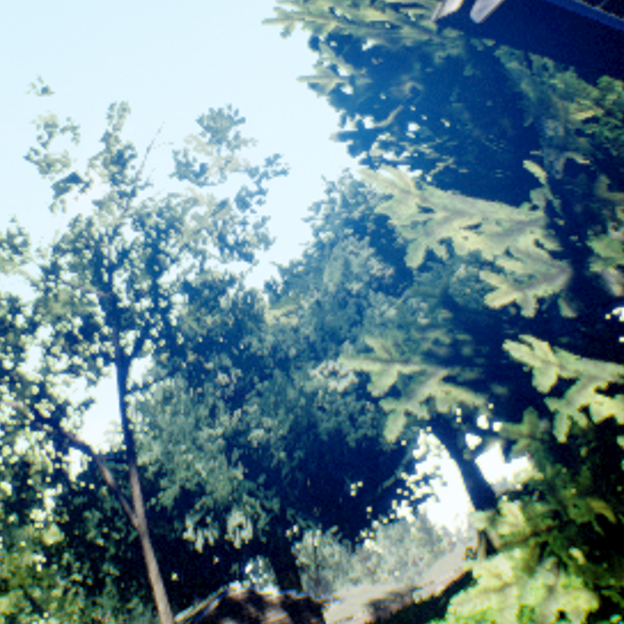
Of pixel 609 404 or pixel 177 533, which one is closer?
pixel 609 404

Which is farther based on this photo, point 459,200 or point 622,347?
point 622,347

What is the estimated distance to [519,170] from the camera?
32.4 ft

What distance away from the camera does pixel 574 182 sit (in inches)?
289

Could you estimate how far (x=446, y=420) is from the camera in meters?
62.1

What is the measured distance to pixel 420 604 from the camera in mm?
78584

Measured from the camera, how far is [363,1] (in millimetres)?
10890

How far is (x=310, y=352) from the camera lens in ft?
188

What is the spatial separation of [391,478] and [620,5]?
1798 inches

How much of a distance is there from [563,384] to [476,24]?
7.53 meters

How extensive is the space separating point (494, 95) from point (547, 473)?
4.64 metres

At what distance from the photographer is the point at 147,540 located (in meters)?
28.4

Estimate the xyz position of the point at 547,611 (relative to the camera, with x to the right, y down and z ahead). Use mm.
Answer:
(2281, 2833, 8317)

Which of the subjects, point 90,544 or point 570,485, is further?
point 90,544

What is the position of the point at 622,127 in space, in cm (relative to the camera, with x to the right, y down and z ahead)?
(312, -191, 748)

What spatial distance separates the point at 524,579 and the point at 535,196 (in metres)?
3.93

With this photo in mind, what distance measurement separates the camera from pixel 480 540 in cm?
6127

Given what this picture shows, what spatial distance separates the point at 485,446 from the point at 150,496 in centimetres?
4134

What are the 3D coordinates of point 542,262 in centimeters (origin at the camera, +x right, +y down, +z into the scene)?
(234, -58, 782)

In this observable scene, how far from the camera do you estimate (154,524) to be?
1818 inches

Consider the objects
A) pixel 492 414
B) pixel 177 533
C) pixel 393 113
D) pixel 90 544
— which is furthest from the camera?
pixel 90 544

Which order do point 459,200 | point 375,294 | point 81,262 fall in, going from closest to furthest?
point 459,200, point 81,262, point 375,294

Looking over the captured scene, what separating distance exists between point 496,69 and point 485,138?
1.07 m
